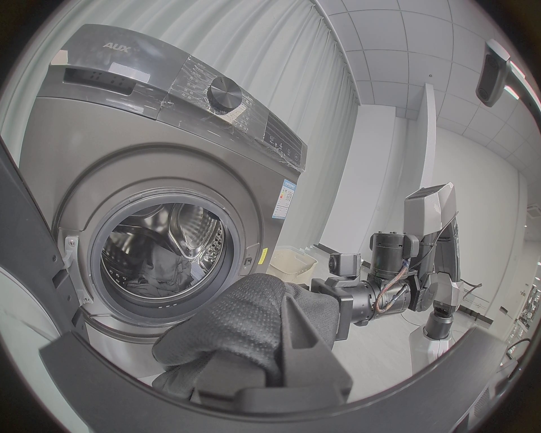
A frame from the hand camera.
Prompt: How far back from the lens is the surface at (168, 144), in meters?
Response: Estimated at 0.172 meters.

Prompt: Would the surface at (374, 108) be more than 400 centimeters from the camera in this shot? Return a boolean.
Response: False

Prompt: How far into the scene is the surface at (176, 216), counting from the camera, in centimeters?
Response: I'd say 47.5 centimeters.

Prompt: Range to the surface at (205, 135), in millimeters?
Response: 203 millimeters.

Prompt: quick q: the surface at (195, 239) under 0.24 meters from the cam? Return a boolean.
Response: False

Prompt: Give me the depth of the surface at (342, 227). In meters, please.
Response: That's 2.304 meters.

